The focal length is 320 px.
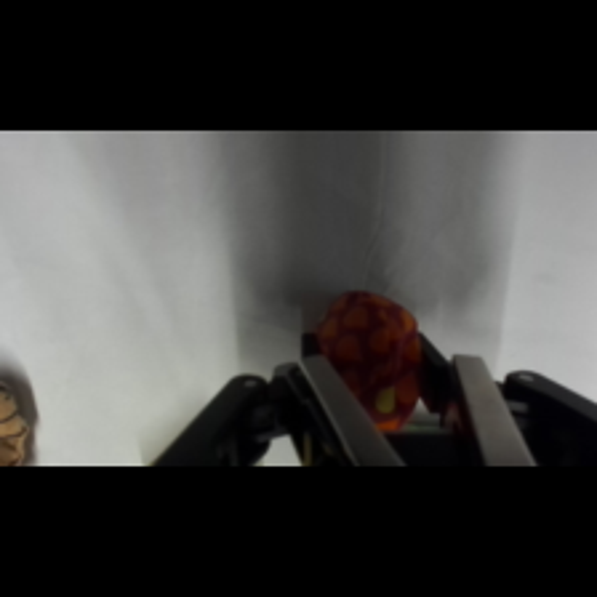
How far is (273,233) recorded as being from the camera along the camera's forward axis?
0.537 ft

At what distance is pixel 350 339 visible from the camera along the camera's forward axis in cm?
12.2

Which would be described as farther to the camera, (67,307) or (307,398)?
(67,307)

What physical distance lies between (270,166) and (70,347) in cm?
14.9

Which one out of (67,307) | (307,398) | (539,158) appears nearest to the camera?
(307,398)

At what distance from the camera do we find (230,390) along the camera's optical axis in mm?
105

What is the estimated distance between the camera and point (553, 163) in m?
0.15

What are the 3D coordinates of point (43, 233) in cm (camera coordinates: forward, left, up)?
(16.5, 13.1, 3.6)

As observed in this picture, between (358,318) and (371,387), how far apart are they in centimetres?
2.7

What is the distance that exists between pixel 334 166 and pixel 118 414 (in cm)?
18.6

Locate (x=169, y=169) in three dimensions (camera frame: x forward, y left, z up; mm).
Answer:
(156, 63, 65)

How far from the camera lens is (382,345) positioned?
11.7 centimetres

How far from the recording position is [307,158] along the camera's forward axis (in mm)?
155

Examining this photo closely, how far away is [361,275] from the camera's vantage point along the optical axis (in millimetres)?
169

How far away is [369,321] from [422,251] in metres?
0.07

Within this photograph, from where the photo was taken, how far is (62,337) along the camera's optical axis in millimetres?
180

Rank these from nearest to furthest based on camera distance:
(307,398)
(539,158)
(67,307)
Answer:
(307,398), (539,158), (67,307)

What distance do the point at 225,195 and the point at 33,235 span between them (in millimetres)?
102

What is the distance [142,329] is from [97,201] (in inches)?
2.72

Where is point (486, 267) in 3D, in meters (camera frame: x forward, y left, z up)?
(0.167, -0.097, 0.018)

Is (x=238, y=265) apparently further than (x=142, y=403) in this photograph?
No

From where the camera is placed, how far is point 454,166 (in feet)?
0.51

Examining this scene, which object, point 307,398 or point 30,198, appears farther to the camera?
point 30,198
